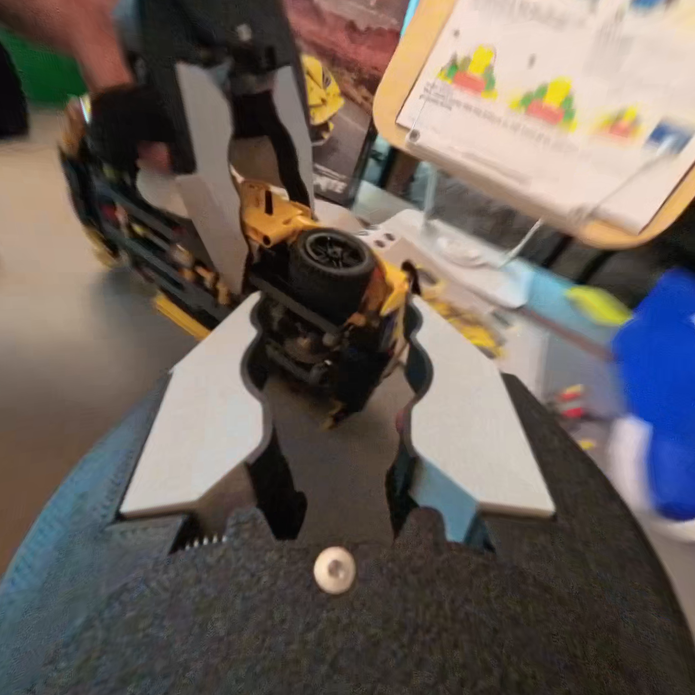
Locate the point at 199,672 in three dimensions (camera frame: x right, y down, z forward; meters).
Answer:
(-0.018, 0.038, 0.042)

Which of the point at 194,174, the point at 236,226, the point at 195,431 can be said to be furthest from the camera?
the point at 236,226

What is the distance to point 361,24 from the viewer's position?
39.0cm

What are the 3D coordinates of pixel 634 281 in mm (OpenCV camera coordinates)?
(1908, -445, 2328)

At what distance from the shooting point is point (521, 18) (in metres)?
0.341

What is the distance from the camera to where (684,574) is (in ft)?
0.798

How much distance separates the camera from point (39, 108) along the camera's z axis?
44.6cm

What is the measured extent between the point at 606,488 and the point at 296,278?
0.467 ft

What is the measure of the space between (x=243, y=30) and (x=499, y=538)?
0.211 metres

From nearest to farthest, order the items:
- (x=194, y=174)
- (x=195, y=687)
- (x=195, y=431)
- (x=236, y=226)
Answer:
(x=195, y=687), (x=195, y=431), (x=194, y=174), (x=236, y=226)

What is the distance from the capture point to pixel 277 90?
179mm

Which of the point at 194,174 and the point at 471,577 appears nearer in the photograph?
the point at 471,577

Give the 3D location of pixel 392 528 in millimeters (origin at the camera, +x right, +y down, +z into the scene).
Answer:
(26, 105, 209)

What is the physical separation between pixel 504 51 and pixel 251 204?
35.3 cm

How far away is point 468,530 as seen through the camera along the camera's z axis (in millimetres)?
67

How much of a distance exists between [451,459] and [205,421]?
0.054m

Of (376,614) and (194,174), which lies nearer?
(376,614)

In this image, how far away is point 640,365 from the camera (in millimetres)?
374

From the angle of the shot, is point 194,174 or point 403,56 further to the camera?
point 403,56

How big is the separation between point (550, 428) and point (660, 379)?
358 millimetres

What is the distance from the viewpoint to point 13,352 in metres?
0.214

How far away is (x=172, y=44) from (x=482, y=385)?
0.547 ft

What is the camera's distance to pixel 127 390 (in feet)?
0.719
